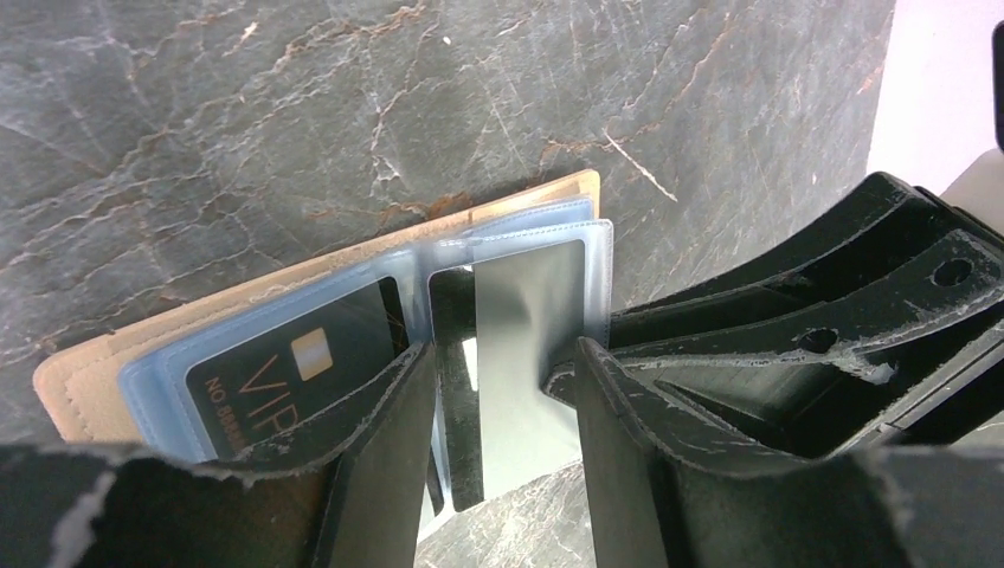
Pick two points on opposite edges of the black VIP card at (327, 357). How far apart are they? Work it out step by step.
Physical span ≈ 5.1 cm
Endpoints: (200, 417), (402, 323)
Apparent span = √((402 − 200)² + (417 − 323)²) = 223 px
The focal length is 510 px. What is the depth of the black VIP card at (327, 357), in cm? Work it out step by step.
Depth = focal length × physical span / apparent span = 510 × 5.1 / 223 = 11.7 cm
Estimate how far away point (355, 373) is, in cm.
13.2
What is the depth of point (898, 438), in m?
0.144
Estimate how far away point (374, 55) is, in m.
0.124
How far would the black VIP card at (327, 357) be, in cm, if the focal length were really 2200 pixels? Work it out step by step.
Depth = focal length × physical span / apparent span = 2200 × 5.1 / 223 = 50.3 cm
